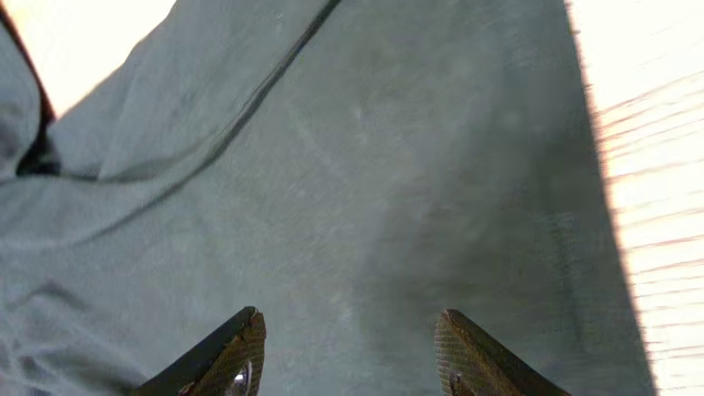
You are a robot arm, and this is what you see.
1. Estimate the left/right move needed to align the gripper with the fabric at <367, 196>. I need it in metres. Digits only. Count left as positive.
-0.009
2. What is the projected distance from the fingertips to the fabric along the approach direction? I need it in metres. Digits only.
0.083
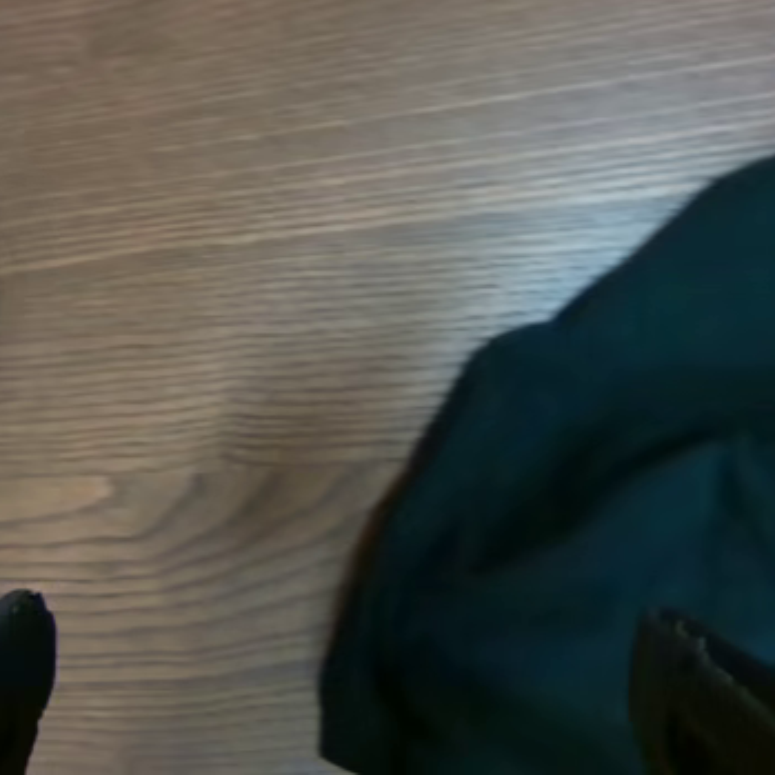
3. Estimate the left/right move needed to align the gripper with the fabric at <747, 449>. I need it in metres. Digits only. Use signs: + is left.
-0.138
4. What is the projected distance from the fingertips to the fabric at <747, 449> along the approach direction? I need it in metres. Digits only.
0.140
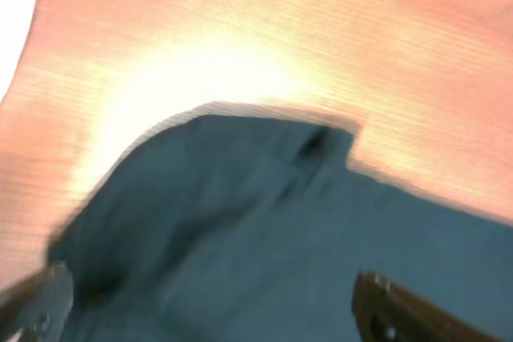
5. Estimate the left/right move needed to align the gripper with the fabric at <218, 243>. I need it in metres. Digits only. Positive means left.
-0.004
6. What is the projected distance from the fingertips to the fabric at <218, 243> along the approach direction? I need it in metres. Digits only.
0.146
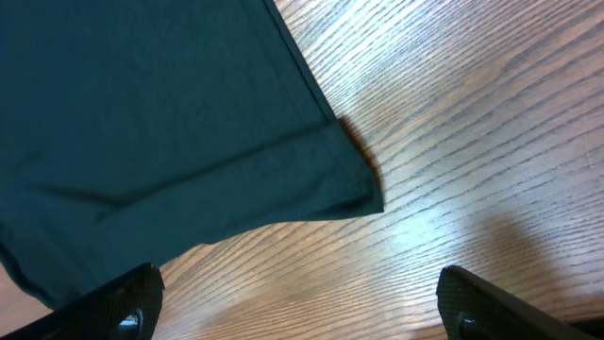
7. Estimate the left/right move needed to align the gripper with the fabric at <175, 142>. I need it in metres. Digits only. Use signs: + is left.
0.123
8. What is the projected distance from the fingertips to the fabric along the approach direction? I need it in metres. Digits only.
0.210
